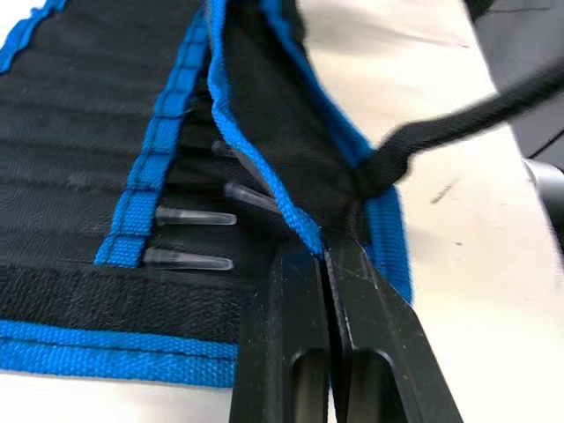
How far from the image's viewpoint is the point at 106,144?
0.428 ft

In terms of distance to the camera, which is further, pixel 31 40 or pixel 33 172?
pixel 31 40

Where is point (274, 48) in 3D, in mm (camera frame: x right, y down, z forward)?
(-4, -74, 158)

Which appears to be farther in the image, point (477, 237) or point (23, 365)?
point (477, 237)

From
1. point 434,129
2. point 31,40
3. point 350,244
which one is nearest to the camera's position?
point 350,244

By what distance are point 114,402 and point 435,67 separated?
0.22 meters

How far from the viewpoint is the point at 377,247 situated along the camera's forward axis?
0.12 metres

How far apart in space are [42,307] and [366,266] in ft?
0.29

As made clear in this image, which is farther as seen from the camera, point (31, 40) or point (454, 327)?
point (31, 40)

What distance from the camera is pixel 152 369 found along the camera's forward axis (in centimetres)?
9.1

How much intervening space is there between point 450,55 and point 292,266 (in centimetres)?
20.2

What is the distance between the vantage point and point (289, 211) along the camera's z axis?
0.09 metres

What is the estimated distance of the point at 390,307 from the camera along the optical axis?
64 mm

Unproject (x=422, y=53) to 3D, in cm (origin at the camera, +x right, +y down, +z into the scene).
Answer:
(8.4, -9.4, 20.7)

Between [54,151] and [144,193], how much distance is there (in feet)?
0.14

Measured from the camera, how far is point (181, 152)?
12.8 centimetres

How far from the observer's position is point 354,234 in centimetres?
11.4

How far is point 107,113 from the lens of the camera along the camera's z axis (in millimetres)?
140

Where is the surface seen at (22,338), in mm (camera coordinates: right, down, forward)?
(-69, 34, 91)

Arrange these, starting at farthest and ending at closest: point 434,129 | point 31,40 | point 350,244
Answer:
point 31,40 → point 434,129 → point 350,244

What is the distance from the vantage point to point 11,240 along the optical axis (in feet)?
0.34

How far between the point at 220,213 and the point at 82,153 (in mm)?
59

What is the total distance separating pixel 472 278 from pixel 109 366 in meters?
0.12
